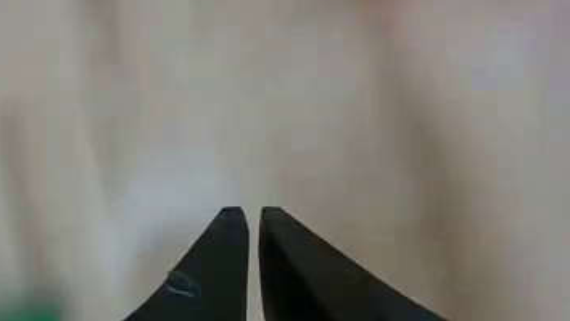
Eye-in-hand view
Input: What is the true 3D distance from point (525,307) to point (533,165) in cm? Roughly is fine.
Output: 6 cm.
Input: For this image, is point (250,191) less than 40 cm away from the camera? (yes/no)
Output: Yes.
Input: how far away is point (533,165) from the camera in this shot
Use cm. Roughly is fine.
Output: 23 cm.
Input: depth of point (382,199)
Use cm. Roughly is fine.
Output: 22 cm.
